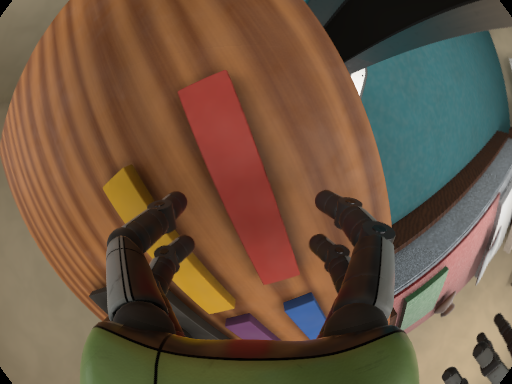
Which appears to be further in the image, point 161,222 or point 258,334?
point 258,334

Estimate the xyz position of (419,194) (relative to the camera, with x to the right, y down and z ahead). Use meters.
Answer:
(1.267, 0.019, 1.058)

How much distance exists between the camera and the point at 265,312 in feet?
0.814

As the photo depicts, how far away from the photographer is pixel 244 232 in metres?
0.175

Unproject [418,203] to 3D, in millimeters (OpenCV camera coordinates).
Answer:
(1287, 91, 1085)

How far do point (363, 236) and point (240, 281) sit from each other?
0.622ft

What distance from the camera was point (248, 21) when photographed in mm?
122

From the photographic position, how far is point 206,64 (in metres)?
0.137

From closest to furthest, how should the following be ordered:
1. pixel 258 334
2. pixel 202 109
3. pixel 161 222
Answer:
pixel 161 222 → pixel 202 109 → pixel 258 334

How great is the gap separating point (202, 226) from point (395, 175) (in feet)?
4.234

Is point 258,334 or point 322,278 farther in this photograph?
point 258,334

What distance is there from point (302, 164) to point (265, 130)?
47mm

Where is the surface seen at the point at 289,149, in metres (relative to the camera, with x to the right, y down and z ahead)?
(0.031, -0.039, 0.166)

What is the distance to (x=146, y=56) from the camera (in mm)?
129

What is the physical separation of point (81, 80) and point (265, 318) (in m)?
0.431

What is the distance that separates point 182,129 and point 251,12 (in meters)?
0.134

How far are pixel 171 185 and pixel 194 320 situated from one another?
0.671 feet

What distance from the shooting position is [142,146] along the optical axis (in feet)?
0.529

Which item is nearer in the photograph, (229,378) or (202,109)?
(229,378)

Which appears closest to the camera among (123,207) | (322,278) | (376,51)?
(123,207)

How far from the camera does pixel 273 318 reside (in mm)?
255

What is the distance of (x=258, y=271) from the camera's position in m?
0.192

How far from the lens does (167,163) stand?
168 mm
